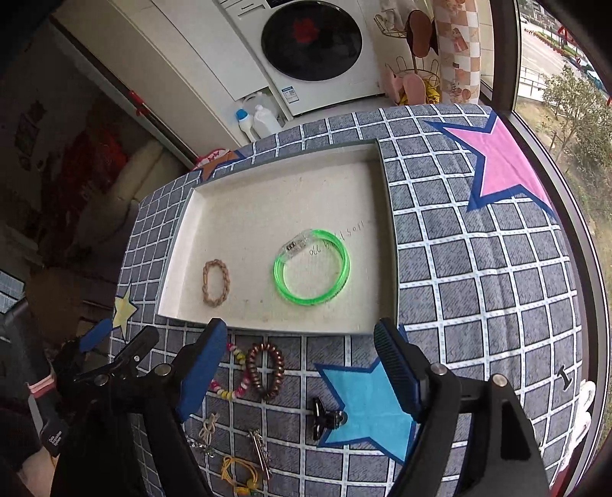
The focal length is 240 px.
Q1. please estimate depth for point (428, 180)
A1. About 22.7 cm.

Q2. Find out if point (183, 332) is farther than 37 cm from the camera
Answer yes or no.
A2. No.

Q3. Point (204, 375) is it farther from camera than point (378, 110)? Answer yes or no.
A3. No.

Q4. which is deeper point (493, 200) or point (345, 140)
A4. Point (345, 140).

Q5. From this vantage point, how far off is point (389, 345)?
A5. About 9.2 cm.

